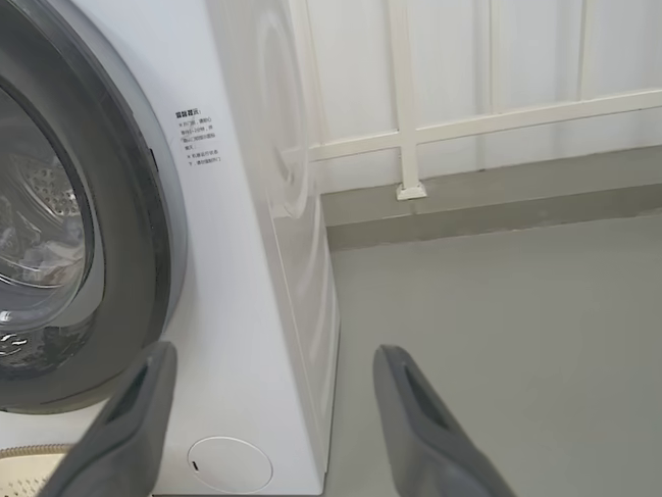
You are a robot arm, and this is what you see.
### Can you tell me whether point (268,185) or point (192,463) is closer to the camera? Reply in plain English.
The nearer one is point (268,185).

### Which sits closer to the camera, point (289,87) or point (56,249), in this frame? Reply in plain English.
That would be point (56,249).

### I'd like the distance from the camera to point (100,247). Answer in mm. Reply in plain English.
It's about 416mm away.

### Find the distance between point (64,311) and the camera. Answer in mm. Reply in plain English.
Depth: 474mm.

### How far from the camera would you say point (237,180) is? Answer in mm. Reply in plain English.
I'd estimate 415mm.

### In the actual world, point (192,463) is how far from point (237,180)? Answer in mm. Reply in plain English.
Best guess: 363mm.

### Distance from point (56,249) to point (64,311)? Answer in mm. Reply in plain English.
My estimate is 101mm.

